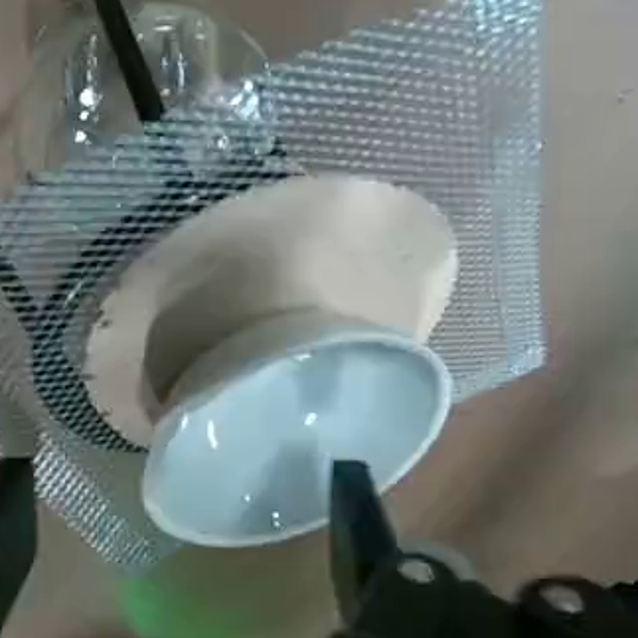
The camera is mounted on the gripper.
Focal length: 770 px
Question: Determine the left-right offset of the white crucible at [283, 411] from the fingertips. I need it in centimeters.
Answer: Right 2.0 cm.

